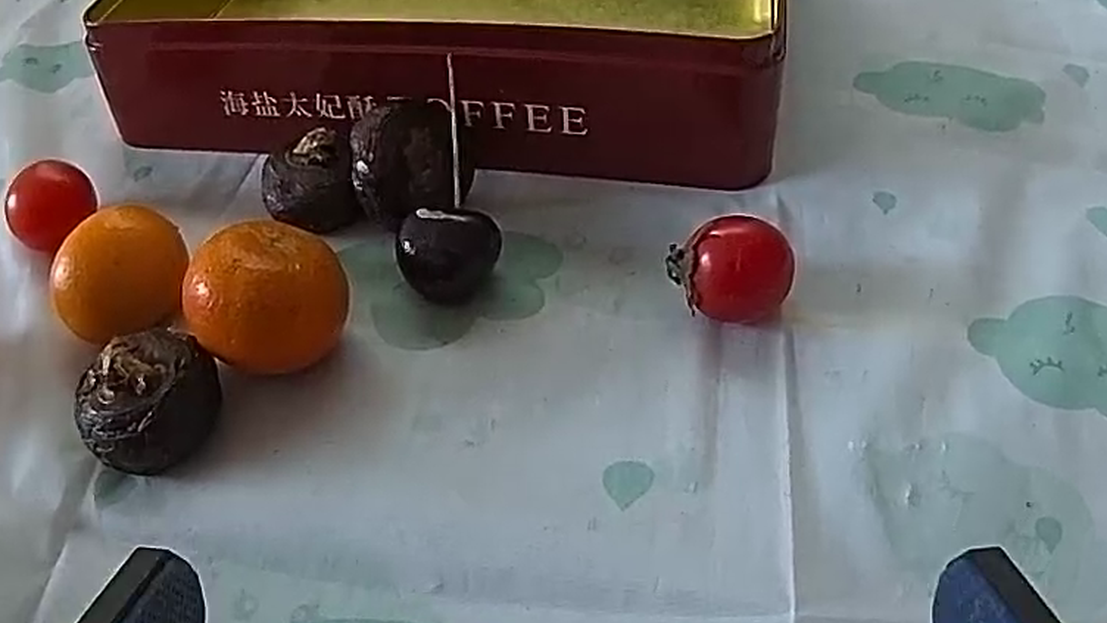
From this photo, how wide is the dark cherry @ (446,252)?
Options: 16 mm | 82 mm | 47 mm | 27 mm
27 mm
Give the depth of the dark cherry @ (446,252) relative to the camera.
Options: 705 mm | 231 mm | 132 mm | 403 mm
231 mm
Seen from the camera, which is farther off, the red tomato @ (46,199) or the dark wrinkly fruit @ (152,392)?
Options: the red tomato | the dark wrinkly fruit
the red tomato
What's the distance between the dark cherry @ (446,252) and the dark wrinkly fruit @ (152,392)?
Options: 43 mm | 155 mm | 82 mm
82 mm
